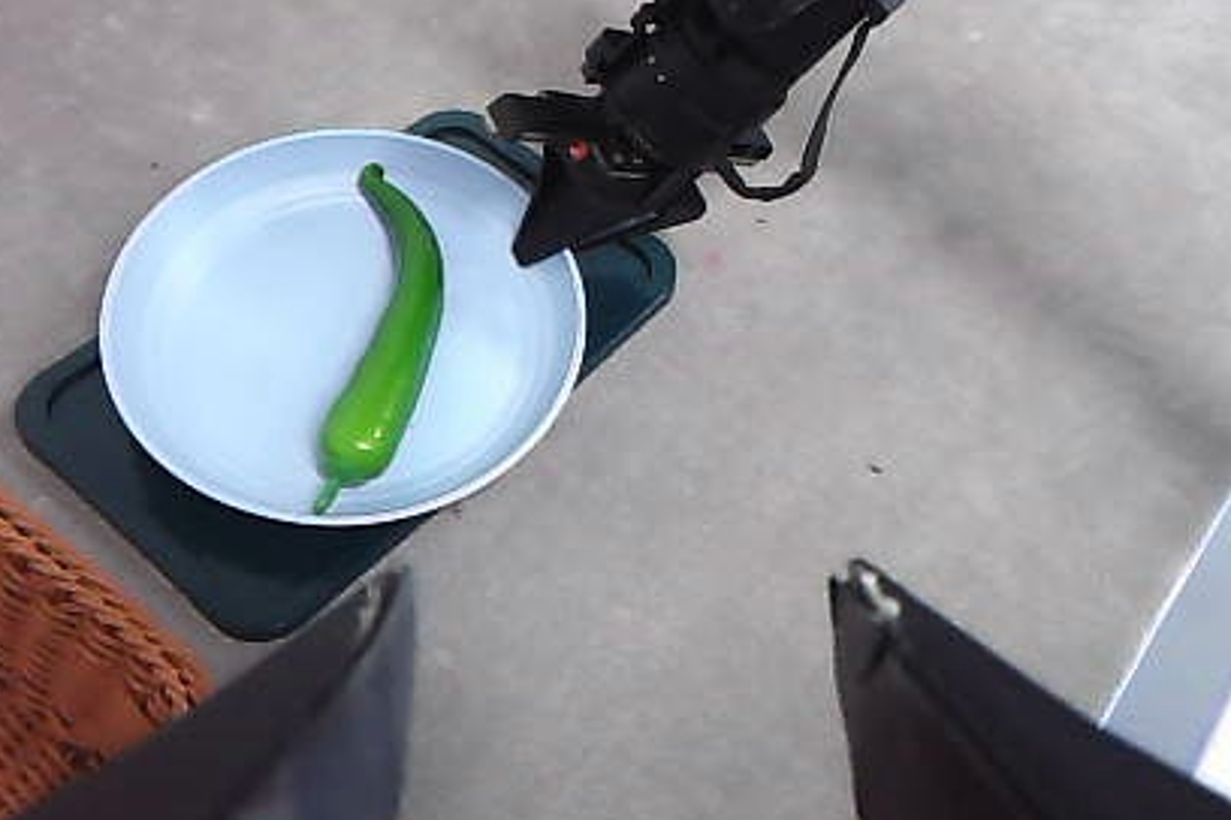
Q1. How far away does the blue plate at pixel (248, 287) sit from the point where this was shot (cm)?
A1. 62.3 centimetres.

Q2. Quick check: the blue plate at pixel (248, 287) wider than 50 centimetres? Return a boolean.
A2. False

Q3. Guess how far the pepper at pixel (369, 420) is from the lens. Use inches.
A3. 22.1 inches.

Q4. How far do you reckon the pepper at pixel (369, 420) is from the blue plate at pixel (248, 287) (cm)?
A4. 10.7 centimetres.

